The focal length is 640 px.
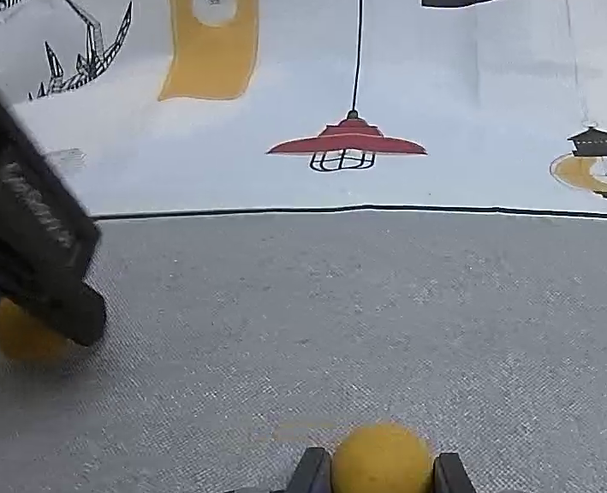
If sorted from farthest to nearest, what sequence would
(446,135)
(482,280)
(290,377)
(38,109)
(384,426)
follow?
(38,109), (446,135), (482,280), (290,377), (384,426)

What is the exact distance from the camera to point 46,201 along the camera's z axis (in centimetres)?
13.2

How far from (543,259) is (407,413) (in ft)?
0.315

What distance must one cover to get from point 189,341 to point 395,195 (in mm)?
120

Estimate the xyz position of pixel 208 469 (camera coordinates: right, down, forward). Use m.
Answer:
(-0.028, 0.062, 0.173)

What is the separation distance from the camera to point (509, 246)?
0.813 ft

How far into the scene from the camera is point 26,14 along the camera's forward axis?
1.394 feet

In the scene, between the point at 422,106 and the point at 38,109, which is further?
the point at 38,109

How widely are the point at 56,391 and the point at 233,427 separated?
0.222 feet

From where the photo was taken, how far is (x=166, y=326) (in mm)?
229

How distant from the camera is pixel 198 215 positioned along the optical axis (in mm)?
295

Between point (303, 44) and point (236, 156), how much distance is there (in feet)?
0.376

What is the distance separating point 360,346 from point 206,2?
0.980 feet

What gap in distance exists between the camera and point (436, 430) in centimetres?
17.5

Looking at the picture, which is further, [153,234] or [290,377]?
[153,234]

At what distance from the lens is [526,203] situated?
0.275 m

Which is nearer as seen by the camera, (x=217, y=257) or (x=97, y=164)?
(x=217, y=257)

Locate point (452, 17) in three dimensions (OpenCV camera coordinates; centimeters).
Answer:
(9.2, -15.0, 38.9)

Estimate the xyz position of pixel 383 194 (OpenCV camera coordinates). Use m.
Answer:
(0.036, -0.024, 0.292)

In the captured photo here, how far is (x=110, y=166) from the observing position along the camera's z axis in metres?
0.344

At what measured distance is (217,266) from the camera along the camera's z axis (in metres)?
0.257

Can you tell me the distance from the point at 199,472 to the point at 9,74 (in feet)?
1.236

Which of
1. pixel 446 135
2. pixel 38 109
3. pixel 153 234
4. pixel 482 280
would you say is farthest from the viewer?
pixel 38 109
